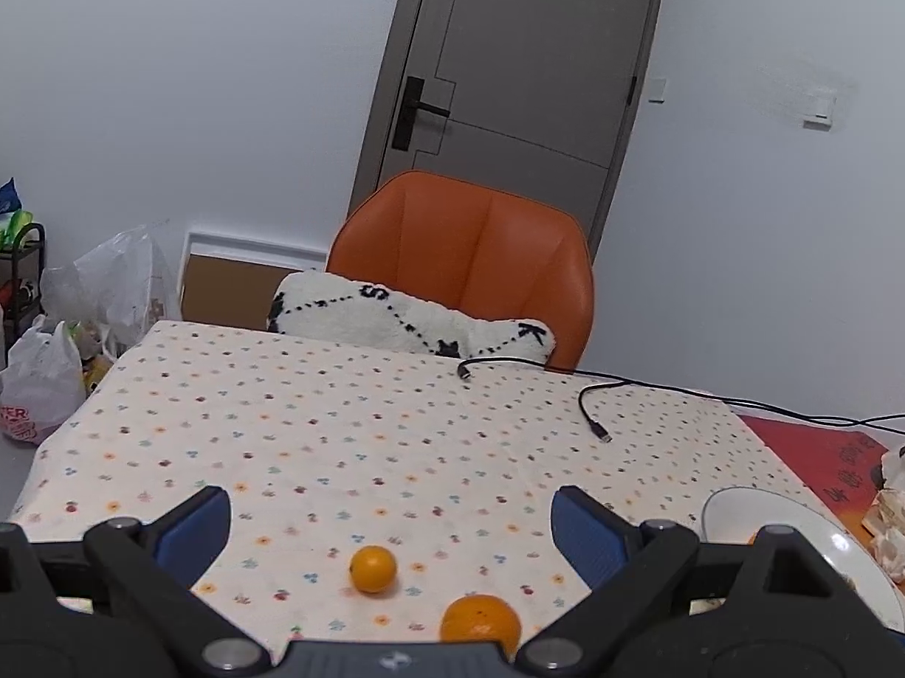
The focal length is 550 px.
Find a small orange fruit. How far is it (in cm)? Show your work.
Position in the image: (373, 569)
Endpoints: (349, 570), (397, 570)
Size in the image = 397 - 349 = 48 px
Real size ≈ 2.4 cm
Distance = focal length × real size / size in the image = 550 × 2.4 / 48 = 27.5 cm
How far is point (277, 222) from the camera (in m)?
1.656
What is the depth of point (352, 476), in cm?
36.2
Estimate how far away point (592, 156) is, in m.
1.699
